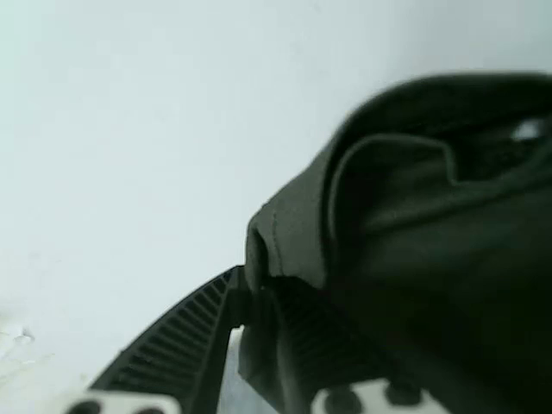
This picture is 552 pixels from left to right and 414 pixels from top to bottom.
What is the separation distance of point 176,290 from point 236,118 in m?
0.19

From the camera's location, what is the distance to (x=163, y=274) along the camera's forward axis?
1.153ft

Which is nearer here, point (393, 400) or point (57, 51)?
point (393, 400)

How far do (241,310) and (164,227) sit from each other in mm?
208

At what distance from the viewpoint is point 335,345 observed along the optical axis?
0.305ft

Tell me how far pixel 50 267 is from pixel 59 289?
0.03 metres

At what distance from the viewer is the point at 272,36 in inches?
9.42

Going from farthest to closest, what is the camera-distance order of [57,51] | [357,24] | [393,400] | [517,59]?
1. [517,59]
2. [357,24]
3. [57,51]
4. [393,400]

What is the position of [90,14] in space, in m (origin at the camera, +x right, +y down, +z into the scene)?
(-0.101, -0.106, 0.214)

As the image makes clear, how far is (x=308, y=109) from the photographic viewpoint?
10.71 inches

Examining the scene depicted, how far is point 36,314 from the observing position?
1.134 ft

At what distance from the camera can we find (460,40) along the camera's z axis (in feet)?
0.86

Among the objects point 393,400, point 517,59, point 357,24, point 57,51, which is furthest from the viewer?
point 517,59

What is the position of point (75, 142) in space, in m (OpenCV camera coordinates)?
(-0.128, -0.042, 0.252)

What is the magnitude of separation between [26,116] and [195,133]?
0.10 metres

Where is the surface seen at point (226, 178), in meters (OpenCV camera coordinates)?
(-0.037, -0.022, 0.296)

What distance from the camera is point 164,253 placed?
0.33 m

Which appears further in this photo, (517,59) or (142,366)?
(517,59)

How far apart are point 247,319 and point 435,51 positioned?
0.23m

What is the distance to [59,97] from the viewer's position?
0.23 m

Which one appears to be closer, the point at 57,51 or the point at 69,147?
the point at 57,51

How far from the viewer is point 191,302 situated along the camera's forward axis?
0.11m

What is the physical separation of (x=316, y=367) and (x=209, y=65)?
0.672 feet
